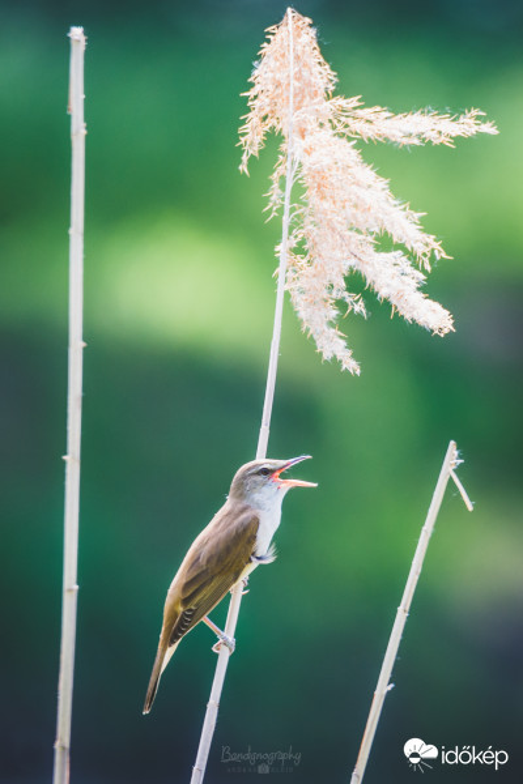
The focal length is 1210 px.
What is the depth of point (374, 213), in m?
0.698
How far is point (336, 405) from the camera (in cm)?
109.4
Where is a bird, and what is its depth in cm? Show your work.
Pixel: (225, 554)
Opposite edges: (144, 711), (301, 455)
Span in pixels = √((301 - 144)² + (711 - 455)²) = 300 px
Physical span ≈ 18.8 cm
Depth = focal length × physical span / span in pixels = 1210 × 18.8 / 300 = 75.8 cm
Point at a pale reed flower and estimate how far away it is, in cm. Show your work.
Pixel: (343, 188)
Opposite edges: (288, 11), (358, 371)
Span in pixels = √((358 - 288)² + (371 - 11)²) = 367 px
Physical span ≈ 21.6 cm
Depth = focal length × physical span / span in pixels = 1210 × 21.6 / 367 = 71.2 cm
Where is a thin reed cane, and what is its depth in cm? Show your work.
Pixel: (264, 437)
Opposite edges: (196, 782), (290, 13)
Span in pixels = √((290 - 196)² + (782 - 13)²) = 775 px
Physical span ≈ 44.7 cm
Depth = focal length × physical span / span in pixels = 1210 × 44.7 / 775 = 69.8 cm
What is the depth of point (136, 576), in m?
1.070
